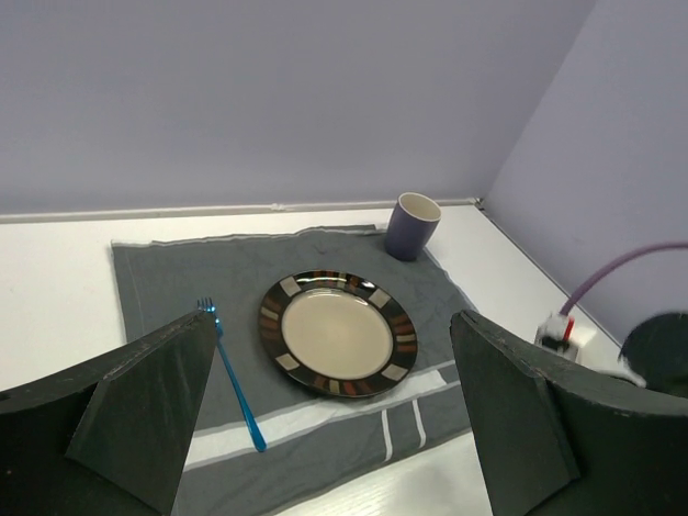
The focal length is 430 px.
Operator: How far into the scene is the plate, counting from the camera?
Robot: 59.4 cm
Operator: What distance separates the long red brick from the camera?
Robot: long red brick not found
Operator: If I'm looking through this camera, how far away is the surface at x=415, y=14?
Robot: 67.3 cm
